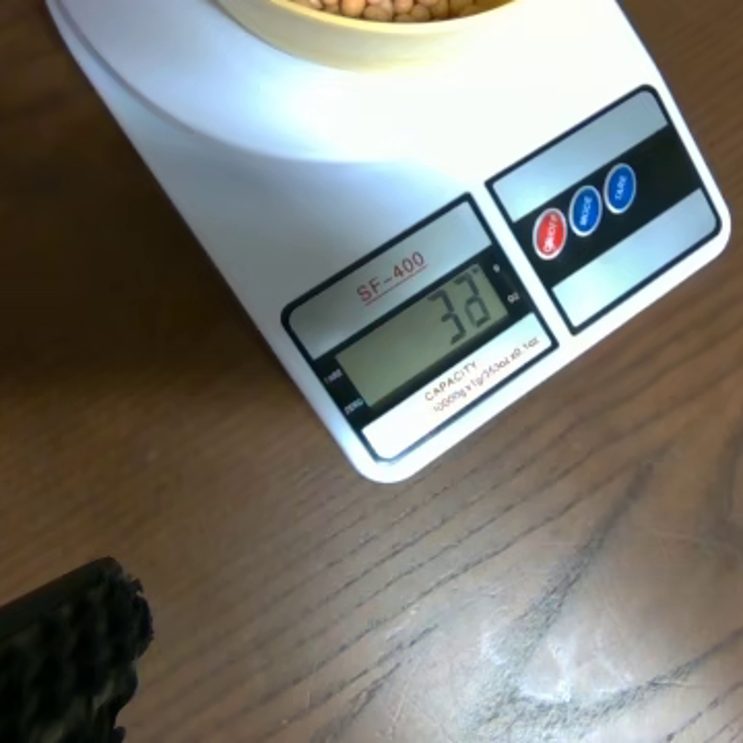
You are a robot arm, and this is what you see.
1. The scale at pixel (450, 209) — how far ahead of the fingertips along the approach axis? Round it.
Roughly 13cm.
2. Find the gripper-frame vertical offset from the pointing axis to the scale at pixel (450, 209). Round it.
Up 3cm.
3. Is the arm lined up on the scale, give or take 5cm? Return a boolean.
True
